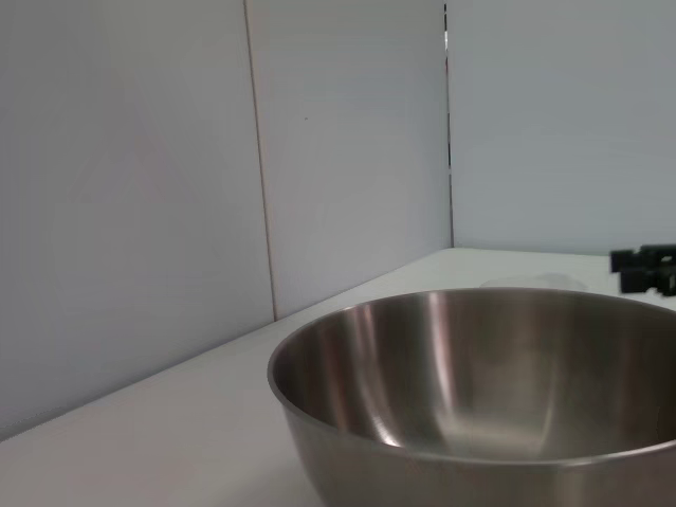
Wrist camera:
Which one is farther, camera-wise: the spot at x=252, y=66 or the spot at x=112, y=441?
=> spot at x=252, y=66
Looking at this photo, what's the depth of the spot at x=229, y=84, in mm? No need to be exact. Number only.
=> 609
What's the distance from my viewpoint to the spot at x=281, y=474, in mm? No need to be exact. Number only.
=> 386
how far away is the spot at x=33, y=265 from the camera in this shot
Use mm. No need to be exact. Number only.
=> 477
please estimate depth for the spot at x=212, y=478
Use mm. No need to be exact. Number only.
=> 387
